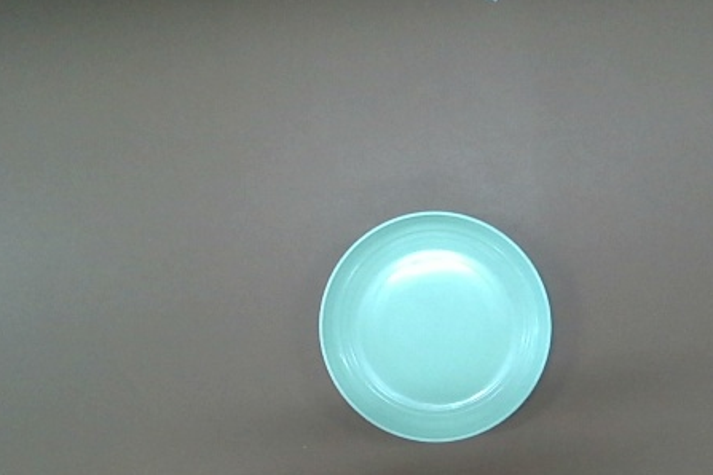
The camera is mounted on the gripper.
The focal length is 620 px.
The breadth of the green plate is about 198 millimeters.
